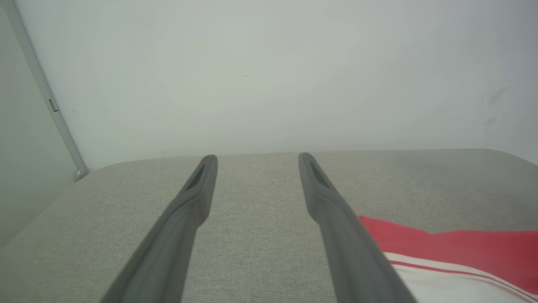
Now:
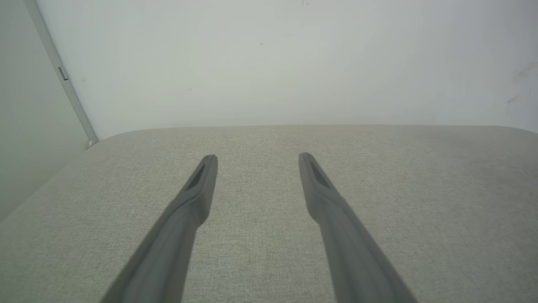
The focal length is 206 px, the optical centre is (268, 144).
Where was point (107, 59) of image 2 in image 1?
[98, 90]
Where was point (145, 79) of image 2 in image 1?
[136, 108]
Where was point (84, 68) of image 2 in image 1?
[74, 99]
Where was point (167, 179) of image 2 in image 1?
[160, 214]
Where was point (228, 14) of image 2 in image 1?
[216, 45]
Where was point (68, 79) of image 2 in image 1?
[58, 110]
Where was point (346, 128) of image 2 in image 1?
[333, 151]
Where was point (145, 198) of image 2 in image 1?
[138, 236]
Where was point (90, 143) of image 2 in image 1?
[80, 172]
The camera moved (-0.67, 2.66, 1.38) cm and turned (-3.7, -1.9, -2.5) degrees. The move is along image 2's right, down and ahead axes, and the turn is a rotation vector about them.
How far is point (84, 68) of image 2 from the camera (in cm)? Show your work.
Match in image 1: (74, 99)
Lens distortion: too large to triangulate
Estimated depth ≈ 56.4 cm
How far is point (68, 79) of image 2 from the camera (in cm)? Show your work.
Match in image 1: (58, 110)
Lens distortion: too large to triangulate
Estimated depth ≈ 56.8 cm
